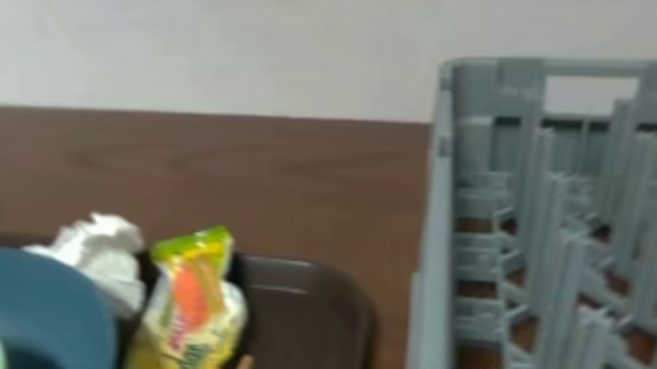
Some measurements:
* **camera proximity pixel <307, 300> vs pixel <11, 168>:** pixel <307, 300>
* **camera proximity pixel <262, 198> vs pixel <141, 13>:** pixel <262, 198>
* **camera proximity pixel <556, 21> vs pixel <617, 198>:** pixel <617, 198>
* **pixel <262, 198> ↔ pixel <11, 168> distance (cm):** 23
